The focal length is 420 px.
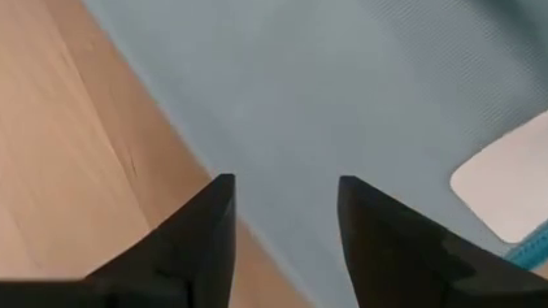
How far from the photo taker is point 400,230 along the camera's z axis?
75 mm

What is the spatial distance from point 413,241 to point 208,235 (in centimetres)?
3.5

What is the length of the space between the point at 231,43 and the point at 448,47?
0.079m

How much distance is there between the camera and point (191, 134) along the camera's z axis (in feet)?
0.503

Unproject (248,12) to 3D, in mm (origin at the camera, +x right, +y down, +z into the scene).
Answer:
(-9, -51, 149)

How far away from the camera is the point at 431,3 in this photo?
0.493 ft

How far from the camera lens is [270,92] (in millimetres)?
152

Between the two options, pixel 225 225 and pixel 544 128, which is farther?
pixel 544 128

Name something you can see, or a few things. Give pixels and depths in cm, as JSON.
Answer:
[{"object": "white tag", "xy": [539, 170], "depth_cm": 15.6}]

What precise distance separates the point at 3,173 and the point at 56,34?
5.7 centimetres

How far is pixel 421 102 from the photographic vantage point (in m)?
0.154

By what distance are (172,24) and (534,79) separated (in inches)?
5.23

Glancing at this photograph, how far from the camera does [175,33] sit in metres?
0.149

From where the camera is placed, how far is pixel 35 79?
0.152 m

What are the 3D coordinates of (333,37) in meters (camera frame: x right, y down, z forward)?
(0.021, -0.042, 0.150)

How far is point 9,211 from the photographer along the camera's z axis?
6.18 inches

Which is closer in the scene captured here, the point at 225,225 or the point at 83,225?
the point at 225,225
